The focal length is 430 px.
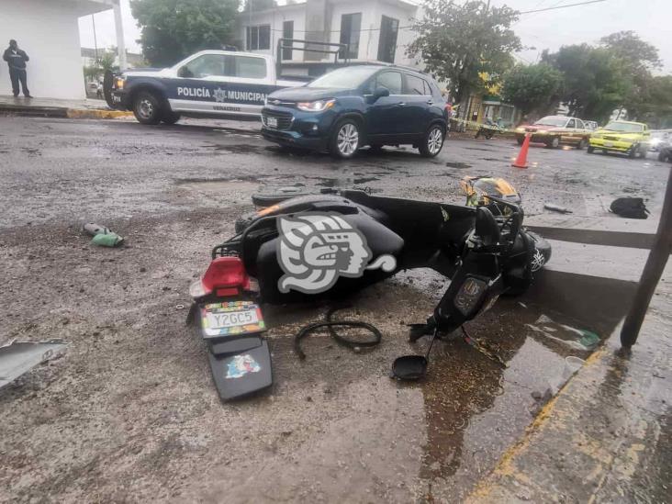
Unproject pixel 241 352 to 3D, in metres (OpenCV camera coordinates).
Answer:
(-0.41, 0.43, 1.84)

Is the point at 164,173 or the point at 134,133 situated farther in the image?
the point at 134,133

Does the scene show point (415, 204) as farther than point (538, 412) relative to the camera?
Yes

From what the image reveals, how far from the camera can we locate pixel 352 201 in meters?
2.78

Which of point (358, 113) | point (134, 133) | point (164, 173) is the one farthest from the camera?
point (134, 133)

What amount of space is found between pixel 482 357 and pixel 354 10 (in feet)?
95.5

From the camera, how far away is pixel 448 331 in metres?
2.10

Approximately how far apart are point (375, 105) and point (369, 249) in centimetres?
606

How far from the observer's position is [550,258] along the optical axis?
10.4 feet

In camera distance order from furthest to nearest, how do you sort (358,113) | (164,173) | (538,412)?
1. (358,113)
2. (164,173)
3. (538,412)

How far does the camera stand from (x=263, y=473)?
4.55 feet

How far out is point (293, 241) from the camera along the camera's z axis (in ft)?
7.23

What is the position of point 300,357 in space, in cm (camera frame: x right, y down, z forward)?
(-17, 50, 202)

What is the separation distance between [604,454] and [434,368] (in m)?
0.73

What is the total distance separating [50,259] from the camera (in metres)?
2.83

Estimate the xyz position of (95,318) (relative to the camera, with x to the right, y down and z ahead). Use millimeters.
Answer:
(-1242, 341, 2199)

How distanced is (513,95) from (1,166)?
35054 mm

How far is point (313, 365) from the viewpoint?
6.48 ft

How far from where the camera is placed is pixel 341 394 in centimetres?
180

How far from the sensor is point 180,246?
128 inches

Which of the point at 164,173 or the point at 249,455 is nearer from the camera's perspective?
the point at 249,455

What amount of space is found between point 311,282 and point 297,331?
272 millimetres

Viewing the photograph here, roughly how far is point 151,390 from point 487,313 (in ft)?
6.23
